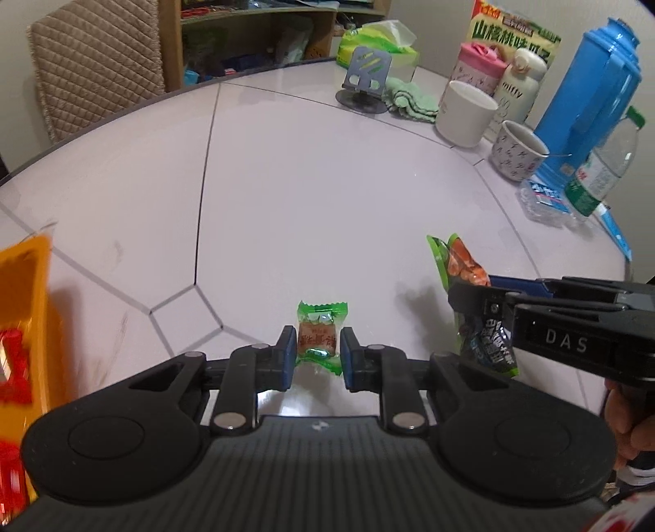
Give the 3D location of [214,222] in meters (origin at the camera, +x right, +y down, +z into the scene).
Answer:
(-0.098, -0.034, 0.273)

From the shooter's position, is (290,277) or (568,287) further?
(290,277)

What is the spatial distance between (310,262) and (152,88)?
96.0cm

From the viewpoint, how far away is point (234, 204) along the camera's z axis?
0.29 meters

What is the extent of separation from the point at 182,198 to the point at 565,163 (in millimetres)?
573

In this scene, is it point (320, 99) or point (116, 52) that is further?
point (116, 52)

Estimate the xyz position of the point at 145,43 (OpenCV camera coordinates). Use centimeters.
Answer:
(-55.1, -67.9, 66.7)

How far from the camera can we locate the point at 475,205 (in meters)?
0.35

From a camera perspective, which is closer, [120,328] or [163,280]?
[120,328]

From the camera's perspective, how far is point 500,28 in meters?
0.39

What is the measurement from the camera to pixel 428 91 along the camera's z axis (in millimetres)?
548

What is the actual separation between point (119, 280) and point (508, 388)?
0.899 feet

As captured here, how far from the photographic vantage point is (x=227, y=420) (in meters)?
0.06

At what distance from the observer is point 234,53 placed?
1.08m

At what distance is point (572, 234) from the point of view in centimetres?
36.3

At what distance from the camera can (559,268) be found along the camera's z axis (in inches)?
12.27

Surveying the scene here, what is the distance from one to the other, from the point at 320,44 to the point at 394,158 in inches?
37.88

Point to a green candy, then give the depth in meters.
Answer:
(318, 343), 0.154 meters
